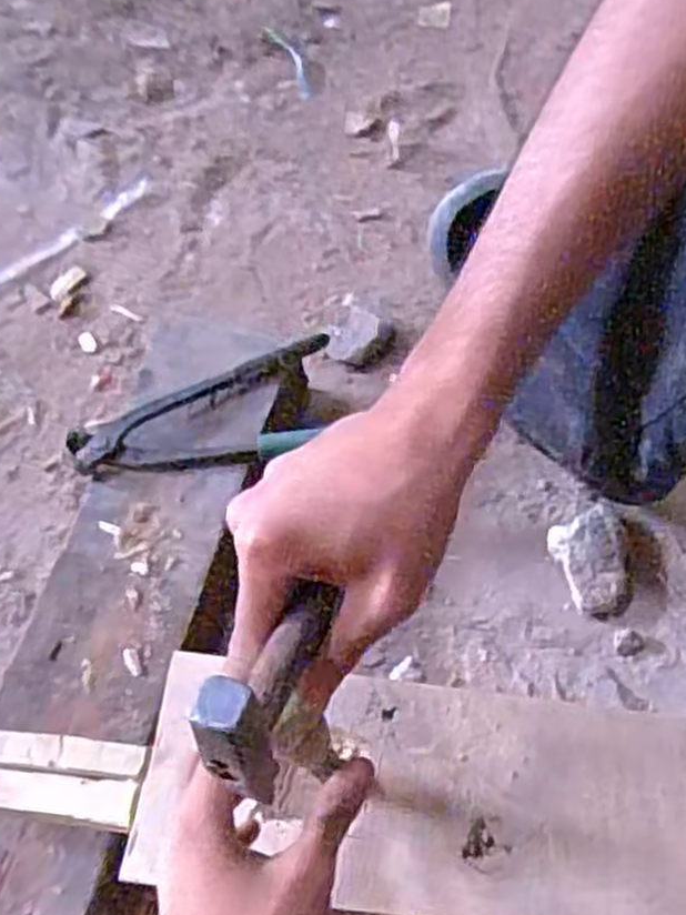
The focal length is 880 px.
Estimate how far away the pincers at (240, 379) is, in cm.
68.5
